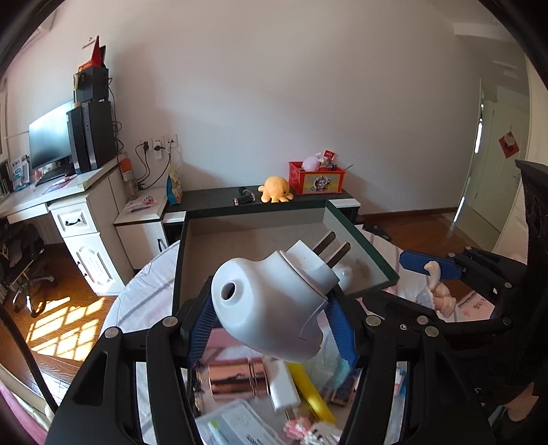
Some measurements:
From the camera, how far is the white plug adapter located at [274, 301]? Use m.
0.08 metres
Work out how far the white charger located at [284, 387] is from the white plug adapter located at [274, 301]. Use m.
0.14 metres
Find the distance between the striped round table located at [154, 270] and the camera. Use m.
0.31 metres
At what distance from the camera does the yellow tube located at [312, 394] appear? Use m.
0.15 metres
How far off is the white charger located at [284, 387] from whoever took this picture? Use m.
0.15 metres
